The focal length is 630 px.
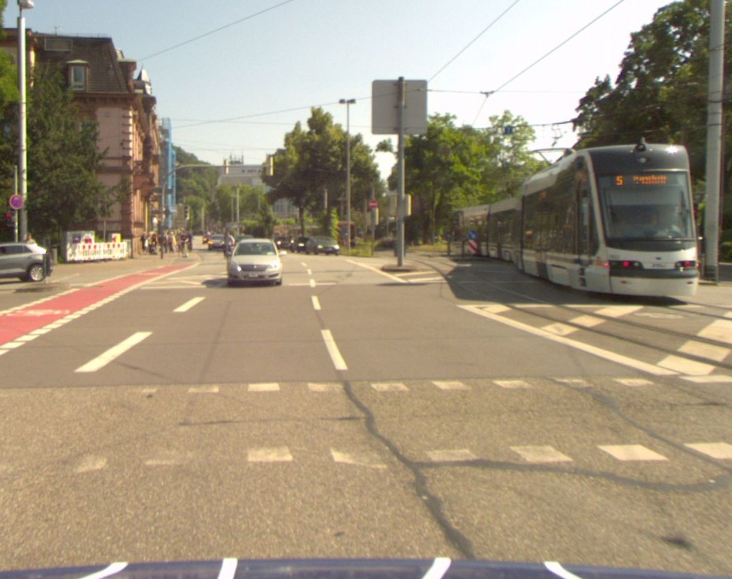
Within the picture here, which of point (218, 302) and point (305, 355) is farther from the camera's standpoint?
point (218, 302)

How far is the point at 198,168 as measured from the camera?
37.3 m

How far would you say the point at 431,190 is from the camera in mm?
68180

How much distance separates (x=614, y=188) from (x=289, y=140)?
2178 inches

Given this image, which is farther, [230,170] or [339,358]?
[230,170]

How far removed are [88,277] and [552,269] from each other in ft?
57.3

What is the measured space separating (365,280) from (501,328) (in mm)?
12688

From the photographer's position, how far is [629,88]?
52.2 metres

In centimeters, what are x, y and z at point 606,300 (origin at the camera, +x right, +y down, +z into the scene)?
(502, 18, 1542)

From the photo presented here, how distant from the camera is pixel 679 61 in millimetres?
56609

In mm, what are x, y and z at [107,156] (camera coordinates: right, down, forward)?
(-13123, -6683, 29404)

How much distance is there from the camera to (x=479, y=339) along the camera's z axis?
10.8 metres

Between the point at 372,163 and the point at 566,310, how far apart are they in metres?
43.2

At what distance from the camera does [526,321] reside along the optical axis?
1353 cm

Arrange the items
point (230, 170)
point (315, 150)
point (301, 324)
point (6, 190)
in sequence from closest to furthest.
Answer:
point (301, 324)
point (6, 190)
point (230, 170)
point (315, 150)

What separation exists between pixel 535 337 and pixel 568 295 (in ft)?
29.1

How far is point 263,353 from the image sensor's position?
30.2 ft

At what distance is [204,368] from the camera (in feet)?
26.9

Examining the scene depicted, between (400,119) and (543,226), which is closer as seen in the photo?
(543,226)

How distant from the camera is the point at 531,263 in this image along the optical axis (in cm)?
2304

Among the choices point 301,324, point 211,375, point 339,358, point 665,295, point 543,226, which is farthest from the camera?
point 543,226

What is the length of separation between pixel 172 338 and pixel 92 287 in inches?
451

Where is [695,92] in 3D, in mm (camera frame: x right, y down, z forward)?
(15262, -9650, 34058)
